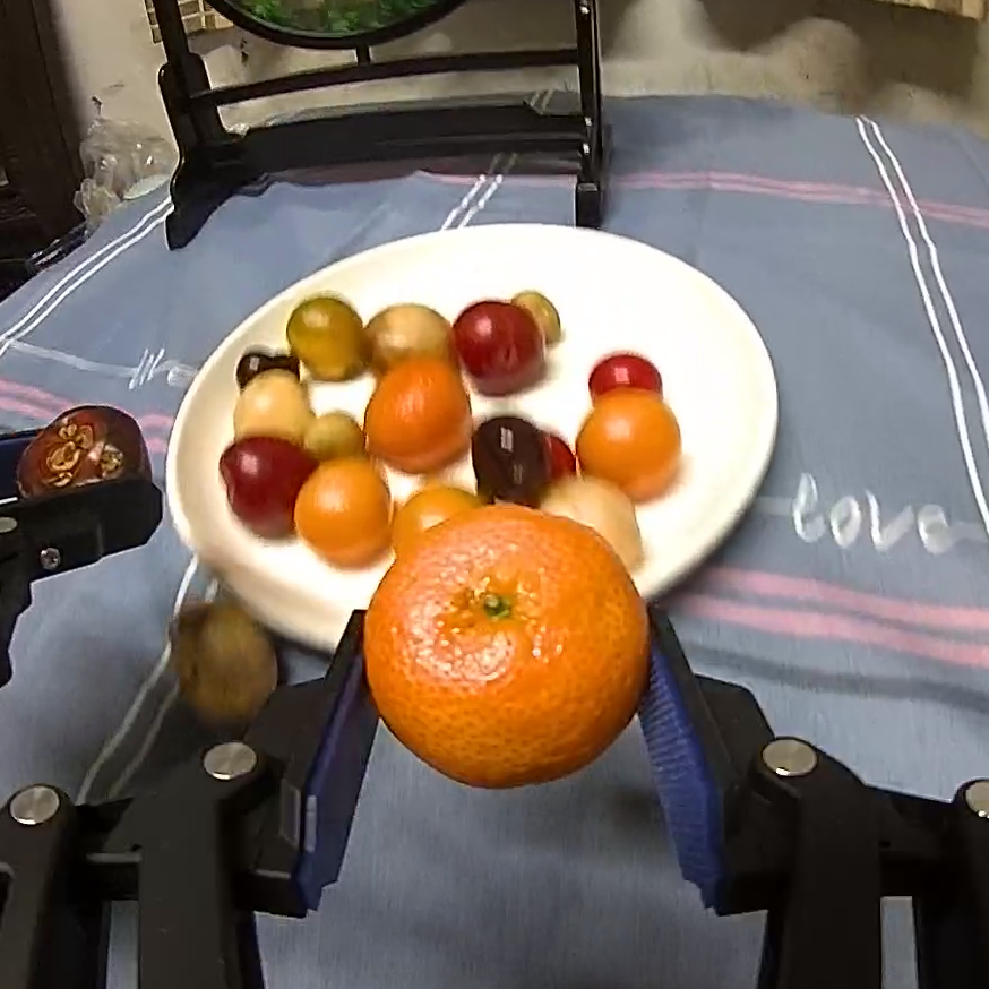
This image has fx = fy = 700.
Using the dark fruit at (261,471) as the anchor, which vertical direction in the image is the orange at (507,639)? Answer up or down.
down
I need the dark fruit at (261,471) at the plate at (620,292). Do I move it left or right in the picture?
right
Tell me whether the dark fruit at (261,471) needs to go down or up in the image to reach the plate at (620,292).
up
Getting the dark fruit at (261,471) to the orange at (507,639) means moving it which way on screen, right or left?
right
To reach where the orange at (507,639) sits, must the dark fruit at (261,471) move closer to the camera or farther from the camera?
closer
From where the camera sits, is the plate at (620,292) farther or closer than the orange at (507,639)?
farther
Is the orange at (507,639) narrow enough for the jaws at an opening of 80 mm? True or false?
true
